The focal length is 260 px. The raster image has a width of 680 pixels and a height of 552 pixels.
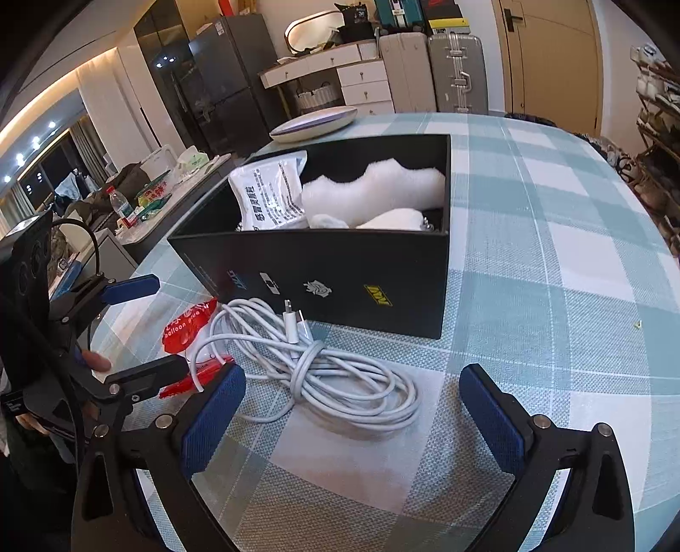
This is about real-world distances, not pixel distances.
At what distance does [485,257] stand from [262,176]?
17.8cm

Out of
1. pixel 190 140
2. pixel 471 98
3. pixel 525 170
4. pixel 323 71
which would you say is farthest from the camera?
pixel 190 140

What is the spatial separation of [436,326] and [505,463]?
0.079 m

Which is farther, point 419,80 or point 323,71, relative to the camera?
point 323,71

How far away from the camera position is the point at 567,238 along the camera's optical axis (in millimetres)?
159

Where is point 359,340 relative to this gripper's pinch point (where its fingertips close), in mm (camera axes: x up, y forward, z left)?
(10, 21, -3)

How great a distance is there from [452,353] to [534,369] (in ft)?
0.162

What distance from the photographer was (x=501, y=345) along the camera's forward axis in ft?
0.415

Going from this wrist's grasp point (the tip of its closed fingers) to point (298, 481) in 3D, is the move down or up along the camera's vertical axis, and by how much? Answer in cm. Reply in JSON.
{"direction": "down", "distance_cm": 5.7}

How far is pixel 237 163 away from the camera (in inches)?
82.65

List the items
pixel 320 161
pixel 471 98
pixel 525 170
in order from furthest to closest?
pixel 471 98 > pixel 525 170 > pixel 320 161

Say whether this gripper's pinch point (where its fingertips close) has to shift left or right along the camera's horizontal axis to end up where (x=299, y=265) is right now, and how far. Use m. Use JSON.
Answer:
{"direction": "left", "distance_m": 0.027}

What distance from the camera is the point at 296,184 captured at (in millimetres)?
177

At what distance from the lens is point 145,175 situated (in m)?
1.038

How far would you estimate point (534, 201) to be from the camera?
0.195m

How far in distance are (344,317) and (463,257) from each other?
95 millimetres

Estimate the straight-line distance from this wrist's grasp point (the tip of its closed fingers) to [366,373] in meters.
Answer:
0.007

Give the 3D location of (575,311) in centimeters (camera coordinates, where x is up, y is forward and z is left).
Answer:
(-1.1, 12.3, -14.4)

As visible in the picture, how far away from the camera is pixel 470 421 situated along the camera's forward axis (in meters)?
0.107

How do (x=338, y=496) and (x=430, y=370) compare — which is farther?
(x=430, y=370)

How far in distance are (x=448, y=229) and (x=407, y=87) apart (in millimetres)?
1827

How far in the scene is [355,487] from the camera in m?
0.099

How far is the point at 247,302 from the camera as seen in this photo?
13.6cm

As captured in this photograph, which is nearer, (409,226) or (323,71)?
(409,226)

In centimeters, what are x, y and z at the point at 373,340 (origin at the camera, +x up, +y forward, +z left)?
(-2.6, 14.8, -1.2)

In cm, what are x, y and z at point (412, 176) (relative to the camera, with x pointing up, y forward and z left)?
(7.1, 14.2, -3.5)

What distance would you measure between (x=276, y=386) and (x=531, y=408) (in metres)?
0.142
